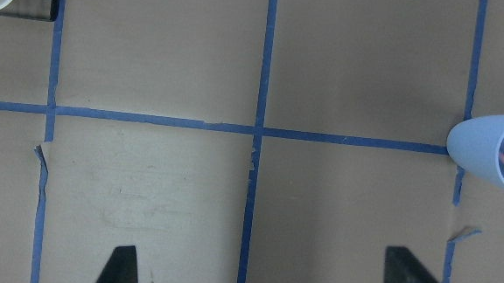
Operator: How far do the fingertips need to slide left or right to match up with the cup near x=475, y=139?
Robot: 238 millimetres to the right
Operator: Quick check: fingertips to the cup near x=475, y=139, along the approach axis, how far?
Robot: Approximately 253 millimetres
